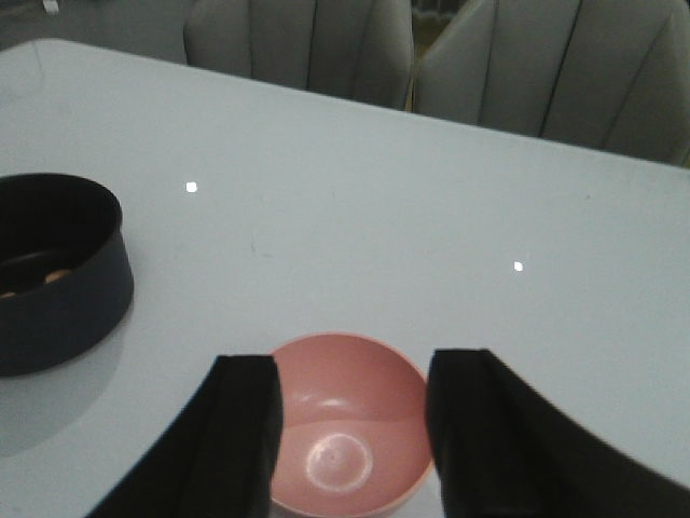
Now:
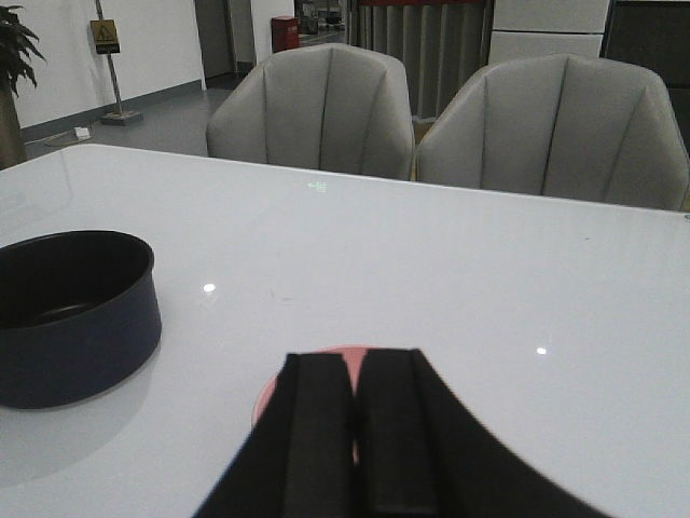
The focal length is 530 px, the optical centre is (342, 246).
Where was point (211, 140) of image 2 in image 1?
[190, 38]
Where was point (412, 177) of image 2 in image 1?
[408, 101]
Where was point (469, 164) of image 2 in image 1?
[470, 89]
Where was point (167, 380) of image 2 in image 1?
[140, 346]
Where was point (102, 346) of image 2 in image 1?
[68, 317]
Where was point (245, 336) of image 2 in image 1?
[223, 297]
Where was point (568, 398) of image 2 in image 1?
[552, 385]
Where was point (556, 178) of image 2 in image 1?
[560, 110]
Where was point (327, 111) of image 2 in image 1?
[319, 15]
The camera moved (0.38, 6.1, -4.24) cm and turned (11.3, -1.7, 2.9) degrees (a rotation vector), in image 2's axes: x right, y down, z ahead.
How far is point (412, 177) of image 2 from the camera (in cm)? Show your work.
Match in image 1: (408, 101)
Lens distortion: small
With the camera's turn undone = (408, 101) rotated by (-11.3, 1.7, -2.9) degrees = (417, 205)
Parallax in y = 205 - 177 = 28 px
Pixels from centre = 205 - 246 = -41 px
Depth = (focal length * move down - pixels from centre * move ahead) / parallax = (530 * 6.1 - (-41) * (-4.24)) / 28 = (3233 - 173.84) / 28 = 3059.16 / 28 = 109.3 cm
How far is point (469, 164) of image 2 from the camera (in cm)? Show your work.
Match in image 1: (470, 89)
Lens distortion: small
With the camera's turn undone = (470, 89) rotated by (-11.3, 1.7, -2.9) degrees = (476, 191)
Parallax in y = 191 - 164 = 27 px
Pixels from centre = 191 - 246 = -55 px
Depth = (focal length * move down - pixels from centre * move ahead) / parallax = (530 * 6.1 - (-55) * (-4.24)) / 27 = (3233 - 233.2) / 27 = 2999.8 / 27 = 111.1 cm
